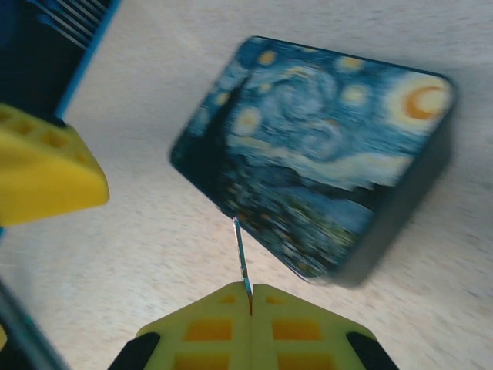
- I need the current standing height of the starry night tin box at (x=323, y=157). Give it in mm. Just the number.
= 76
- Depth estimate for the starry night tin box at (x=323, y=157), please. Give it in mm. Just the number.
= 175
